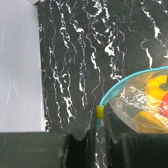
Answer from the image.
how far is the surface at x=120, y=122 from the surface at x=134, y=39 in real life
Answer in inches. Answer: About 12.9 inches.
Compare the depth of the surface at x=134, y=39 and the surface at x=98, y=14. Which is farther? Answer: Probably the surface at x=98, y=14.
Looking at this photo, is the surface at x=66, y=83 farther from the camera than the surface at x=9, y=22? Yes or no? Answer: no
